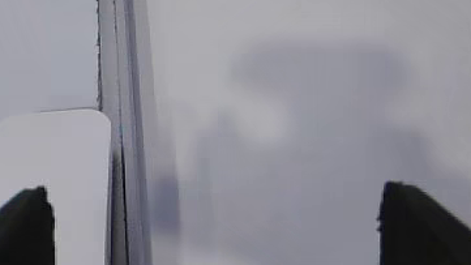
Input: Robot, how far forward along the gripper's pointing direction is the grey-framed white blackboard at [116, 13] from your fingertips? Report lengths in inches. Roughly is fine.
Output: The grey-framed white blackboard at [116, 13] is 11 inches ahead.
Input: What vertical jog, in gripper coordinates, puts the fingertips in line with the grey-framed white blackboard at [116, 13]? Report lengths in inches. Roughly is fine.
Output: In the tool frame, the vertical correction needed to align with the grey-framed white blackboard at [116, 13] is 2 inches down.
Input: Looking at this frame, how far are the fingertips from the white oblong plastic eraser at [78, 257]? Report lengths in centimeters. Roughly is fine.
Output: I estimate 16 centimeters.
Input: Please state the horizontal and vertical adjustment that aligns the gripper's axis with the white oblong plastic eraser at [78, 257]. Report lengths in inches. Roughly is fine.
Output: Aligning the claw with the white oblong plastic eraser at [78, 257] in the end effector's frame takes 2 inches left and 4 inches down.
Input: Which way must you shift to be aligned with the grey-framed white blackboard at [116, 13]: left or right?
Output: The answer is left.
